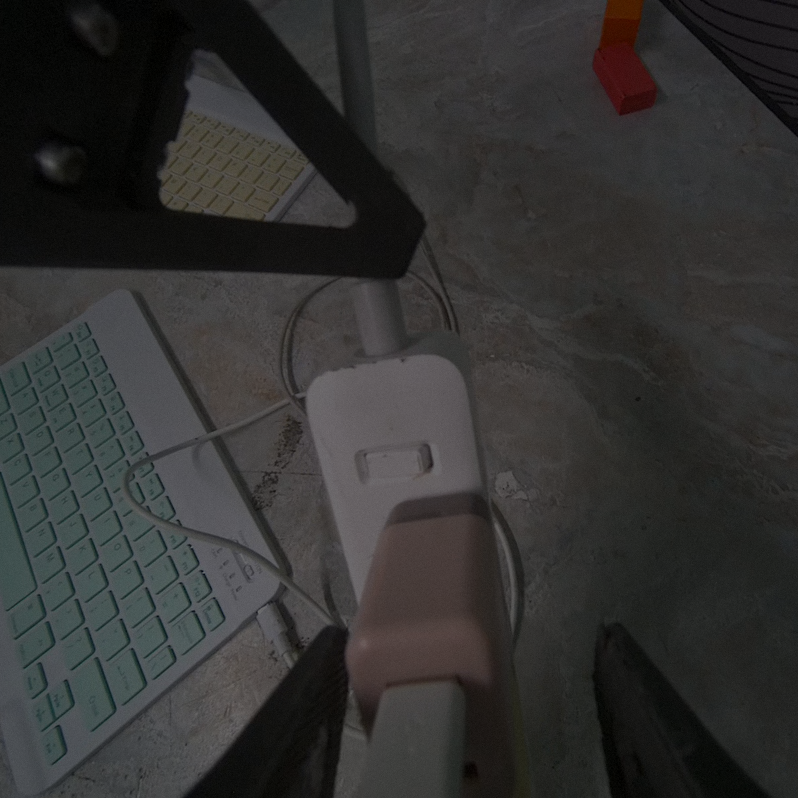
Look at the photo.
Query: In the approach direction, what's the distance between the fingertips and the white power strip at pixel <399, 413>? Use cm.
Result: 2.5
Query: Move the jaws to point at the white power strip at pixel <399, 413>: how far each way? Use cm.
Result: left: 1.5; up: 4.0
